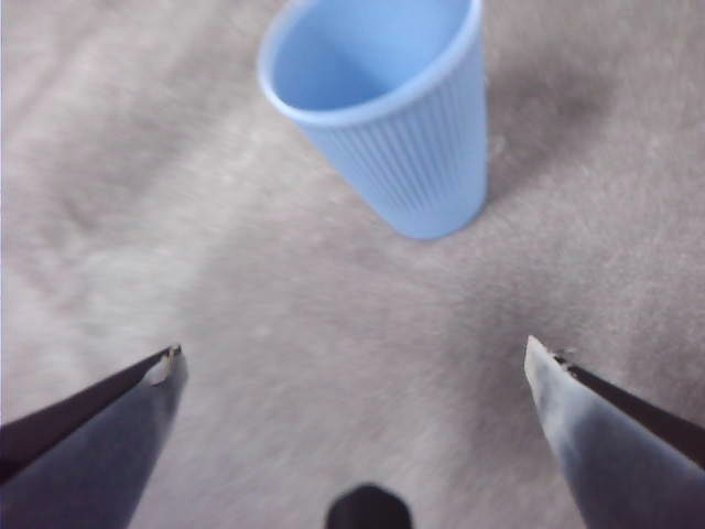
Can you tell me whether pixel (438, 348) or pixel (583, 486) is closer to the camera?
pixel (583, 486)

How far is pixel (477, 259) from where the picture was taken?
roughly 23.9 cm

Is pixel (475, 191) set back farther from the camera than pixel (106, 395)?
yes

Estimate how far from the lens pixel (231, 356) is.
roughly 26.2 cm

Taking 10 cm as the threshold, is pixel (342, 443) beyond it from the camera?
yes

